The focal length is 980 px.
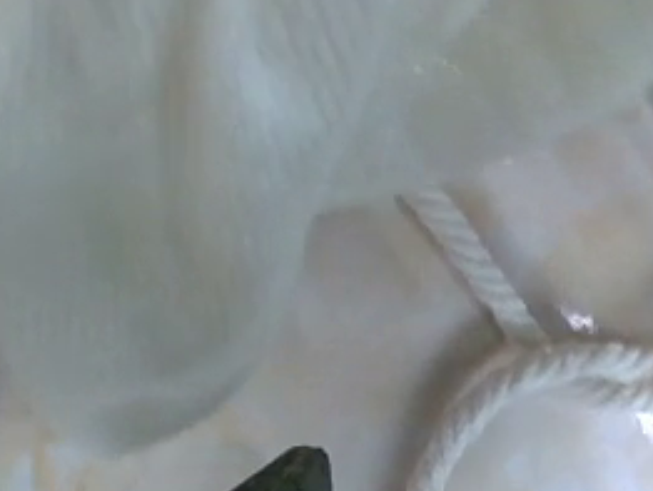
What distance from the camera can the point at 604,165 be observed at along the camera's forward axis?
179mm

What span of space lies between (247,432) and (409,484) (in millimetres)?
31

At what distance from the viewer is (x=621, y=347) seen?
181 millimetres

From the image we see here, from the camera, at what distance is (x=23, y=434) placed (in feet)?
0.541

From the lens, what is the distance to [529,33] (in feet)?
0.565

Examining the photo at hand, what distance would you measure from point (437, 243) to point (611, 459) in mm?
56

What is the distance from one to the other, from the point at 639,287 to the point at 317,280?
0.204 ft

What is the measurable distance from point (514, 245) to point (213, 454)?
6.5cm

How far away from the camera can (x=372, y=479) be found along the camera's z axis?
0.174 metres

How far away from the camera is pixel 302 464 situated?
134mm

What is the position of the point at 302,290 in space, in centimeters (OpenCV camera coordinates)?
(-0.4, 0.8, 17.1)

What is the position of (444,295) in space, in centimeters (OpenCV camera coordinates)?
(2.1, 0.9, 17.5)

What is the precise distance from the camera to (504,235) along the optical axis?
17.7 centimetres

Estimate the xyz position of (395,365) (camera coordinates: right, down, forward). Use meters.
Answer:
(0.012, 0.021, 0.174)

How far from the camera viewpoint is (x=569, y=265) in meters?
0.179

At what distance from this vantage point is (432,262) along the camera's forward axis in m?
0.175

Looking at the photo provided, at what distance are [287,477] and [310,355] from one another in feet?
0.153
